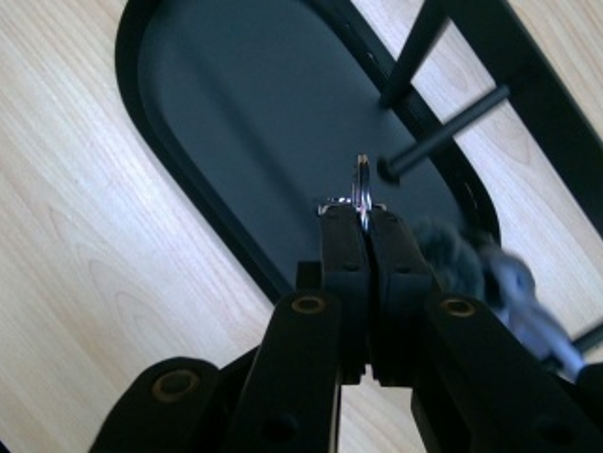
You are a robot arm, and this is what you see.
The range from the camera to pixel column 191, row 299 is 0.297 m.
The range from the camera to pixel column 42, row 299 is 0.304 m.
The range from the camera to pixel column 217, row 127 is 0.287 m.
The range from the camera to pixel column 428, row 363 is 0.069 m.
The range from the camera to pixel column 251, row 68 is 0.282 m.
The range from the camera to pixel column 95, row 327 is 0.303 m.
